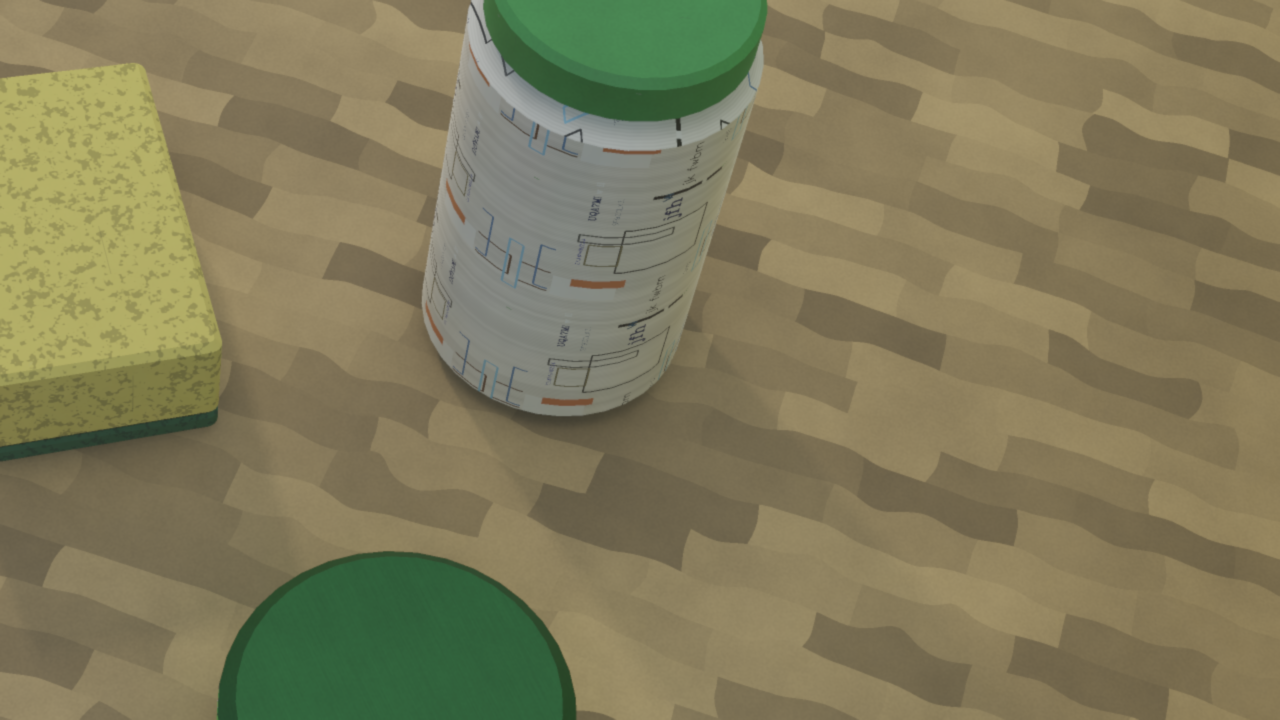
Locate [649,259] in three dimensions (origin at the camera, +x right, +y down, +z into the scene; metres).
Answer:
(0.002, -0.025, 0.603)

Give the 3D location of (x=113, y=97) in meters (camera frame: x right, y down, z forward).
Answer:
(-0.144, -0.072, 0.651)

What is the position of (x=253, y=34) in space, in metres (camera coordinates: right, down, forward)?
(-0.118, -0.099, 0.724)

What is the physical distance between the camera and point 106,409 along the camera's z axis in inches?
24.19

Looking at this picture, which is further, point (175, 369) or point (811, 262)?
point (811, 262)

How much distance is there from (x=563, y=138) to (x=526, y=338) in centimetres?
7.8

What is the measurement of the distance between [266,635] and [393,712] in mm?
36

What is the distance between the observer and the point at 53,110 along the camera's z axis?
64.5 centimetres

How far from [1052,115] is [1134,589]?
0.580ft

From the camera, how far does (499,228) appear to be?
0.600 metres

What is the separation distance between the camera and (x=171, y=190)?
0.636 m

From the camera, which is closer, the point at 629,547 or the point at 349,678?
the point at 349,678

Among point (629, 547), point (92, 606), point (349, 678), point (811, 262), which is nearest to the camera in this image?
point (349, 678)

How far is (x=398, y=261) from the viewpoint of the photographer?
26.83 inches

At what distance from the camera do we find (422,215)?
693 mm

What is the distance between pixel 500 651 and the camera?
1.875 ft

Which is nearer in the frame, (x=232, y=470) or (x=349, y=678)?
(x=349, y=678)

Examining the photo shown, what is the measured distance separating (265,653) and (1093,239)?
30.6 centimetres

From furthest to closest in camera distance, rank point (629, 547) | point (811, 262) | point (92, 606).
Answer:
point (811, 262) → point (629, 547) → point (92, 606)

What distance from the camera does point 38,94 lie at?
2.124ft

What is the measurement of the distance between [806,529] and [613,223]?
0.378ft

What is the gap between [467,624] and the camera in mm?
574

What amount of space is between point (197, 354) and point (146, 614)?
0.067m
